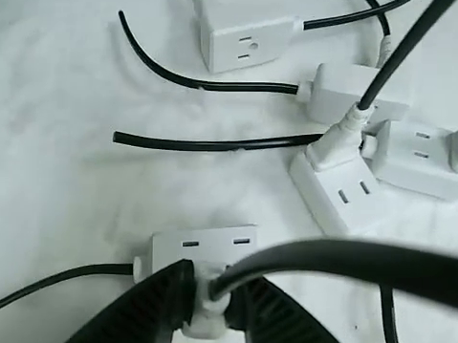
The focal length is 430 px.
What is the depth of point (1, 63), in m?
0.236
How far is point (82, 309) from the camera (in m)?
0.187
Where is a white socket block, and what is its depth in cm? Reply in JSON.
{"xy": [340, 84], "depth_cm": 21.3}
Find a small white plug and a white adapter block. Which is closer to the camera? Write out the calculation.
Small white plug: at (243, 34), depth ≈ 22.5 cm
White adapter block: at (342, 196), depth ≈ 19.8 cm
Compare the depths: 19.8 < 22.5
Answer: white adapter block
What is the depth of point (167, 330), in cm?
11.2
